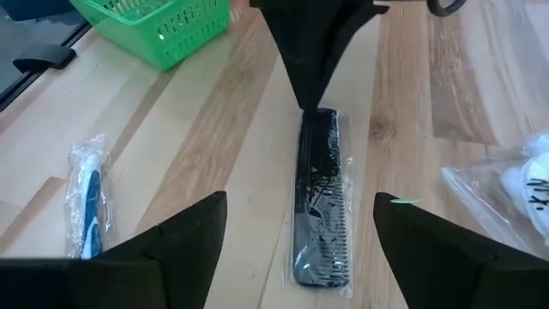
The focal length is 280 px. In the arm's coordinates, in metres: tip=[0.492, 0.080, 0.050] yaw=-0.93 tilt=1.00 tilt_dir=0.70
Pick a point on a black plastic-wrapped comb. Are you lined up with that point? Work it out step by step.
Black plastic-wrapped comb: pixel (321, 257)
Going straight down, the gripper lands at: (303, 252)
Offset right in the image ≈ 0.010 m
Offset up in the image ≈ -0.004 m
Image right, in the arm's axes = (cos(yaw), sin(yaw)) = (cos(-0.93), sin(-0.93)) = (0.598, -0.802)
Image up, in the arm's axes = (-sin(yaw), cos(yaw)) = (0.802, 0.598)
Move = offset right * image right + offset up * image up = 0.010 * (0.598, -0.802) + (-0.004) * (0.802, 0.598) = (0.003, -0.010) m
Target = tip + move = (0.492, 0.080) + (0.003, -0.010) = (0.495, 0.070) m
Length of the move = sqrt(0.003^2 + (-0.010)^2) = 0.010 m
Lined up (within 0.02 m)? 0.010 < 0.02, so yes
